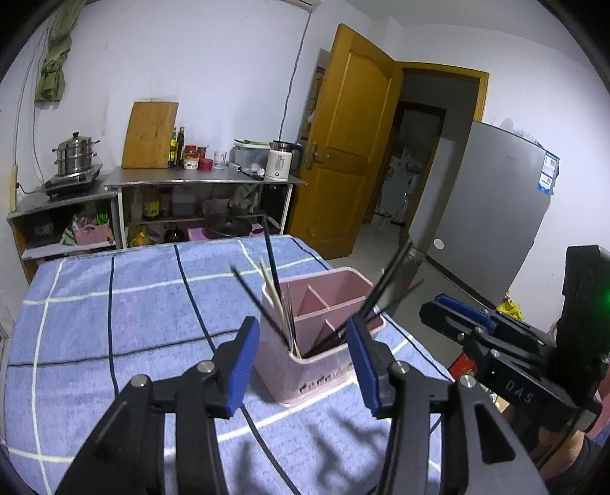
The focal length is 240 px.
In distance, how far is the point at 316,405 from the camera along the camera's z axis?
0.275 m

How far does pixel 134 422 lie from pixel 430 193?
10.391ft

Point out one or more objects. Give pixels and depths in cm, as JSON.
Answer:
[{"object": "blue checked cloth", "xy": [114, 323], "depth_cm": 28.6}, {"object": "pink utensil holder", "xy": [323, 342], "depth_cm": 27.7}]

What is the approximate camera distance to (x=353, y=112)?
1.425 m

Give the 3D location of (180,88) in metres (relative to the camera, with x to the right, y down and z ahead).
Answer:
(-0.763, -1.091, 1.030)

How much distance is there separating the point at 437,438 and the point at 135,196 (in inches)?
63.81

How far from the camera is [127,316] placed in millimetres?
308

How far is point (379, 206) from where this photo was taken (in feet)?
11.766

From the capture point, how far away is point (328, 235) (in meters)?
1.987

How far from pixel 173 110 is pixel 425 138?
317.6 cm

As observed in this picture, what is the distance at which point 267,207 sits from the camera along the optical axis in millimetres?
1714

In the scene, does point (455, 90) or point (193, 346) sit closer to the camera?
point (193, 346)

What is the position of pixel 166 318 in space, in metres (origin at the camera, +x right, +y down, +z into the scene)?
(-0.225, 0.095, 0.335)

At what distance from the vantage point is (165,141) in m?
1.121

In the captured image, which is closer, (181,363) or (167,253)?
(181,363)

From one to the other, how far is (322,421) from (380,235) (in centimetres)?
315.8

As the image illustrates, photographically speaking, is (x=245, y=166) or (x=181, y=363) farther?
(x=245, y=166)

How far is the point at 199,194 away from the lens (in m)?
1.430
